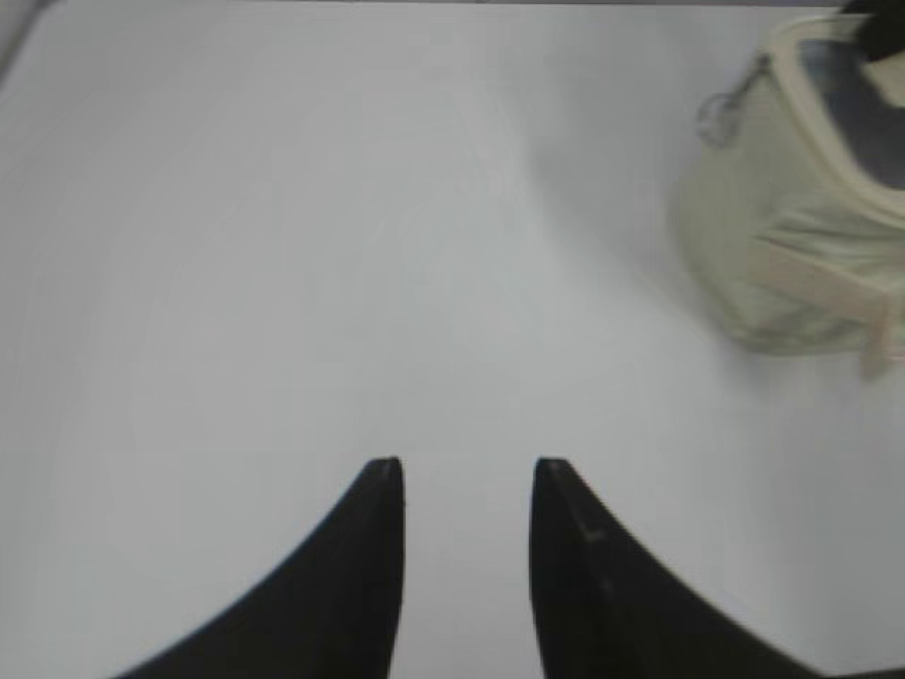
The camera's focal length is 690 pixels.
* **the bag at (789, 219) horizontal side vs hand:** right
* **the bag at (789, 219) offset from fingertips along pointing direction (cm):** 25.3
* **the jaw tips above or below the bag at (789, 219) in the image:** below
